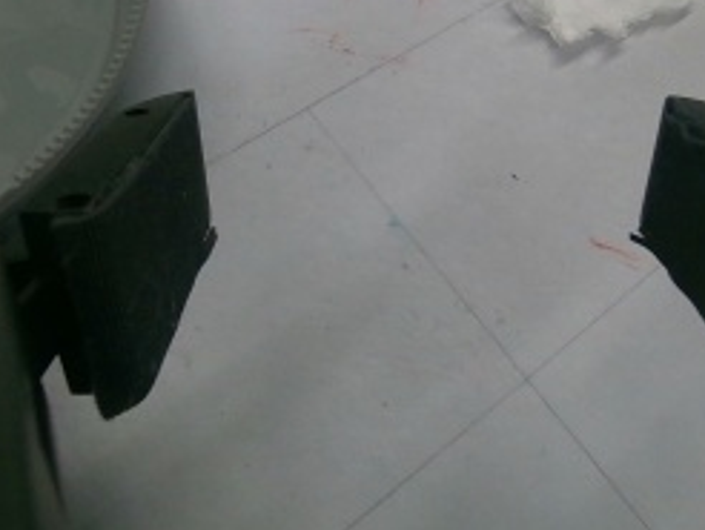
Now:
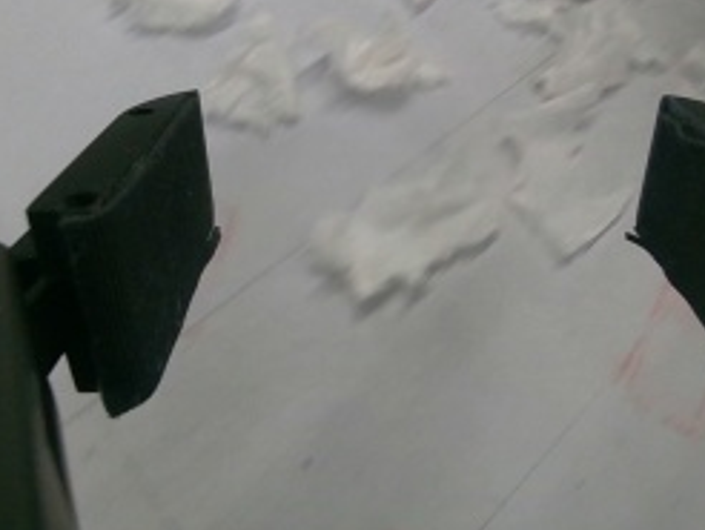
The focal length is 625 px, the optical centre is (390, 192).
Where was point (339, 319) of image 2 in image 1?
[540, 63]
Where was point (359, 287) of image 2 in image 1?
[562, 34]
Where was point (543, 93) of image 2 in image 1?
out of view
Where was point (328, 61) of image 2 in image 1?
out of view
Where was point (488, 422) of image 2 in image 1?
hidden
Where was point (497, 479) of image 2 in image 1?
hidden
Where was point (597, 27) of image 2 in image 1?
out of view
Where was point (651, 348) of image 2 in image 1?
out of view
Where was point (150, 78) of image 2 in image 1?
out of view
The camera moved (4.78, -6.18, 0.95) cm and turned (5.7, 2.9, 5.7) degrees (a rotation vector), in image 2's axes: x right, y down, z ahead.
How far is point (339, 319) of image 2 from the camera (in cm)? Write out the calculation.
Match in image 1: (540, 63)
Lens distortion: small
Corrected for the turn = (540, 63) rotated by (-5.7, -2.9, -5.7) degrees = (495, 115)
Disparity in y = 115 − 319 = -204 px
Pixels from centre = 115 − 192 = -77 px
Depth = (focal length × move down − pixels from centre × move ahead) ÷ disparity = (625 × (-6.18) − (-77) × 0.95) ÷ (-204) = (-3862.5 − (-73.15)) ÷ (-204) = -3789.35 ÷ (-204) = 18.6 cm
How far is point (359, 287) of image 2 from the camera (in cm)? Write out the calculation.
Match in image 1: (562, 34)
Lens distortion: small
Corrected for the turn = (562, 34) rotated by (-5.7, -2.9, -5.7) degrees = (512, 86)
Disparity in y = 86 − 287 = -201 px
Pixels from centre = 86 − 192 = -106 px
Depth = (focal length × move down − pixels from centre × move ahead) ÷ disparity = (625 × (-6.18) − (-106) × 0.95) ÷ (-201) = (-3862.5 − (-100.7)) ÷ (-201) = -3761.8 ÷ (-201) = 18.7 cm
